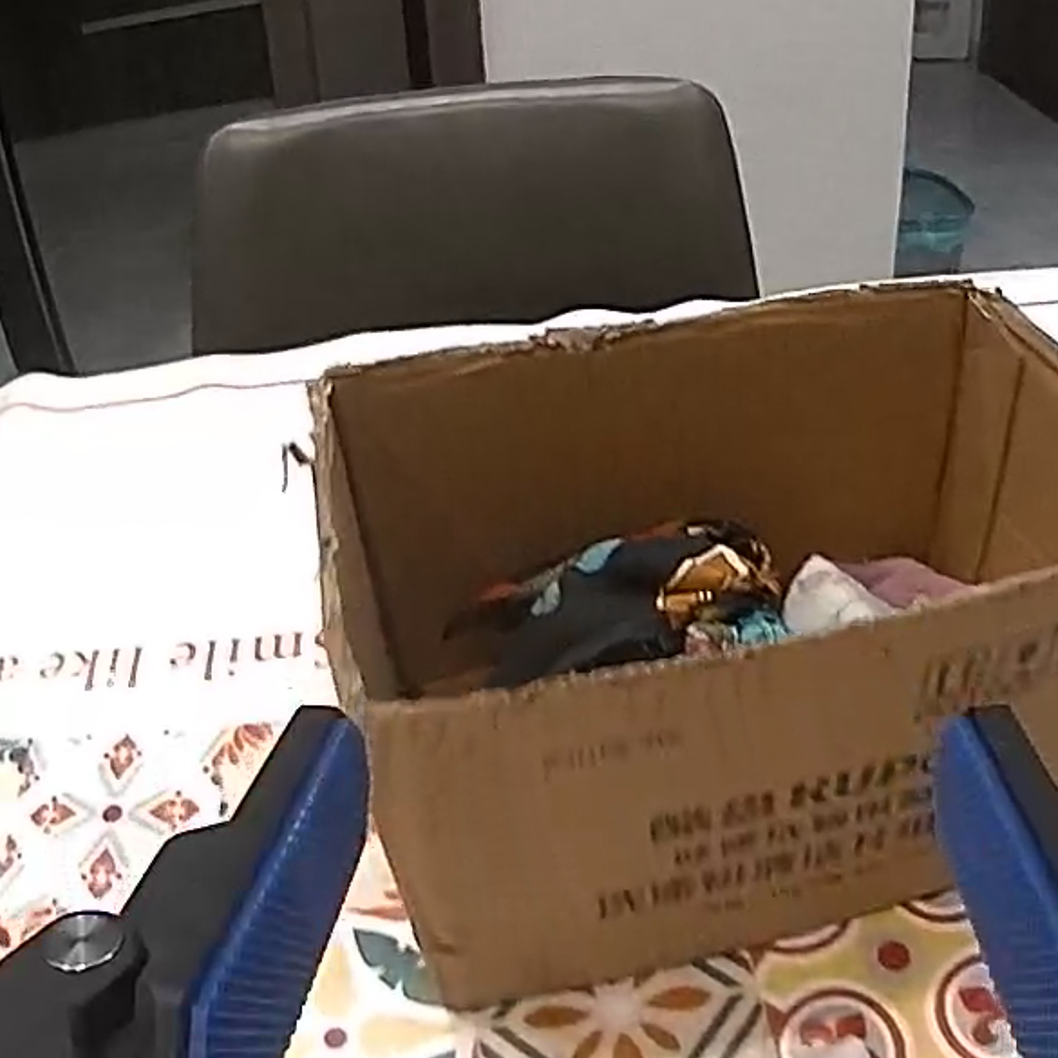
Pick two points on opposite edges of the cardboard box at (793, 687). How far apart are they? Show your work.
Actual size ≈ 20.1 cm
Endpoints: (719, 313), (840, 918)
Size in the image = √((840 − 719)² + (918 − 313)²) = 617 px
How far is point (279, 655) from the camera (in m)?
0.448
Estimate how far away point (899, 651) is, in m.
0.256
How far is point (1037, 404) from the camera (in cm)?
35.9
